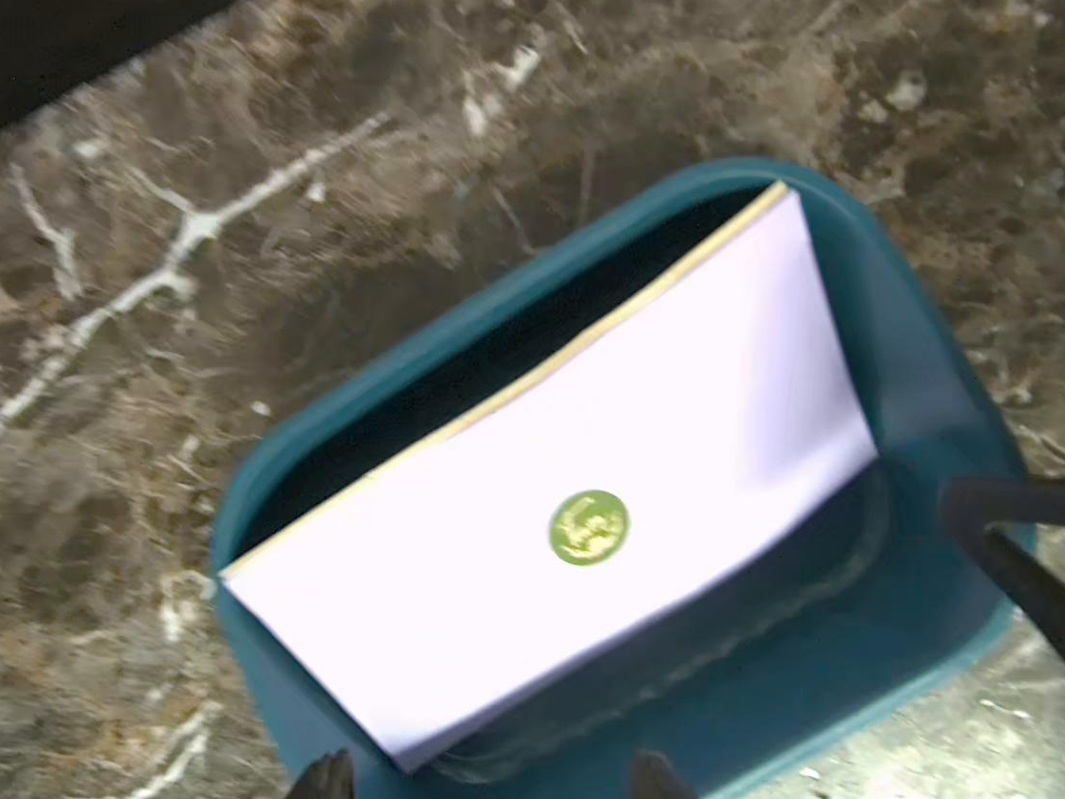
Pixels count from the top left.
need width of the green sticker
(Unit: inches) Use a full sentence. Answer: The green sticker is roughly 1.2 inches across.
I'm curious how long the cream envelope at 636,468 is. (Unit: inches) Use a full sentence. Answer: A ruler laid along the cream envelope at 636,468 would read about 8.5 inches.
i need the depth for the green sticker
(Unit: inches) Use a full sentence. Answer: Measured from the camera, the green sticker is 9.0 inches away.
